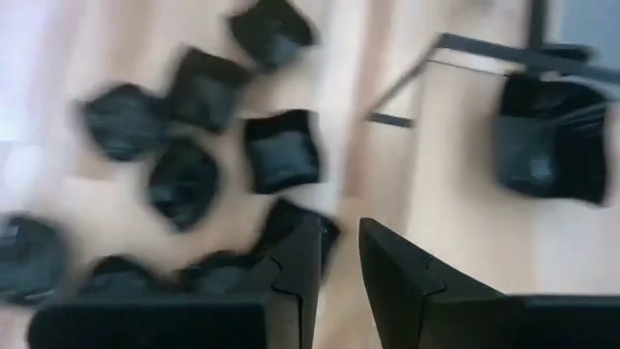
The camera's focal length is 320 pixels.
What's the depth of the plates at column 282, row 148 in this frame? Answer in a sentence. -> Its depth is about 0.347 meters.
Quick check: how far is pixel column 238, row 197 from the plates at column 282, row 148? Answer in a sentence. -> I'd say 0.082 meters.
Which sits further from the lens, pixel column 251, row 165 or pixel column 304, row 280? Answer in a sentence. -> Pixel column 251, row 165 is farther.
